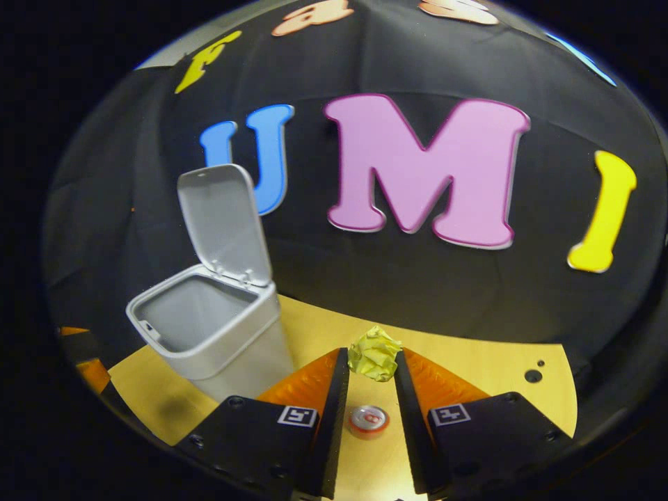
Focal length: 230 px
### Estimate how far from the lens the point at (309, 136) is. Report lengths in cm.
39.7 cm

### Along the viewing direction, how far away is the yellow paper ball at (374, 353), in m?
0.127 m

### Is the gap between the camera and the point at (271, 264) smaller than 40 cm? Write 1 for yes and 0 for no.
0

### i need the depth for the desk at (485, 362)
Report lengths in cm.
39.8 cm

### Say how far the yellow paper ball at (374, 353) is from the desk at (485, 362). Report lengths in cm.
50.6 cm

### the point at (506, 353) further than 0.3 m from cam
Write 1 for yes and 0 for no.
1

